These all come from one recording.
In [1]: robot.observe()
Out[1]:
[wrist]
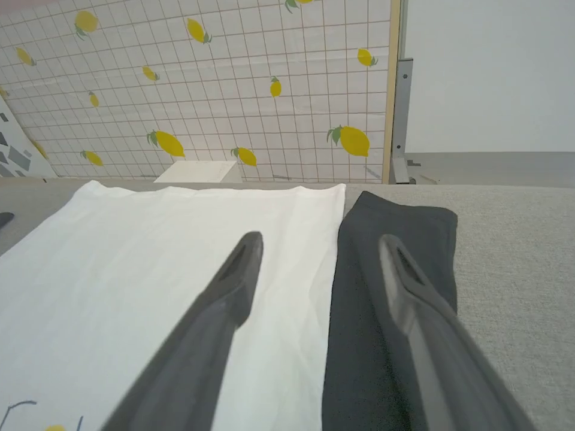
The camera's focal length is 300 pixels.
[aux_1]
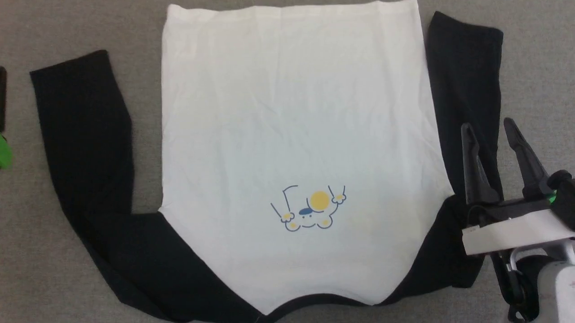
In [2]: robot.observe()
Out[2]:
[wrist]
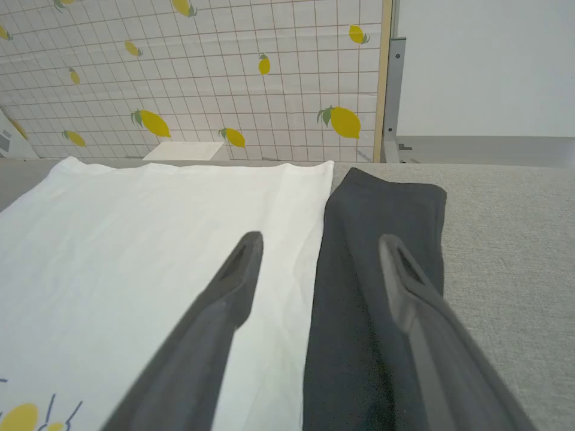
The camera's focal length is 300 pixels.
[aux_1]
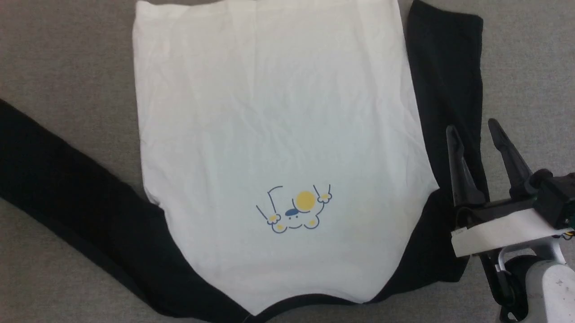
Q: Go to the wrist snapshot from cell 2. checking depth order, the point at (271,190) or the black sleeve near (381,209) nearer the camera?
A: Should be the black sleeve near (381,209).
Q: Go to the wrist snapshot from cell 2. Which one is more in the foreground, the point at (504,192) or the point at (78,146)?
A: That's the point at (504,192).
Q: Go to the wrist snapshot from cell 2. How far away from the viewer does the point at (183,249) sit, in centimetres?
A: Roughly 25.1 cm.
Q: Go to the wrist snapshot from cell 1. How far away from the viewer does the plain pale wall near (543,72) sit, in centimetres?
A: Maybe 73.0 cm.
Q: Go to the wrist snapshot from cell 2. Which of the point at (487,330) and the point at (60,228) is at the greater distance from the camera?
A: The point at (60,228) is the farther one.
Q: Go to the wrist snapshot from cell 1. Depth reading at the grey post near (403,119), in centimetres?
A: I'd say 88.9 cm.
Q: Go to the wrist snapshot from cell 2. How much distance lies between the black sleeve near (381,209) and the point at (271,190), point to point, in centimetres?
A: Roughly 11.5 cm in a straight line.
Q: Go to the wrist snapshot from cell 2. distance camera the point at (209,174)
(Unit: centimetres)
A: The camera is 35.2 cm from the point at (209,174).
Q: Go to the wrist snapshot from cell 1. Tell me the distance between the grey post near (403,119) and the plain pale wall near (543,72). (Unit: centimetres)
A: Somewhere around 38.4 cm.
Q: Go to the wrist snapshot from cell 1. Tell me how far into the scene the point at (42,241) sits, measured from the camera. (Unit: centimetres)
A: Somewhere near 33.8 cm.
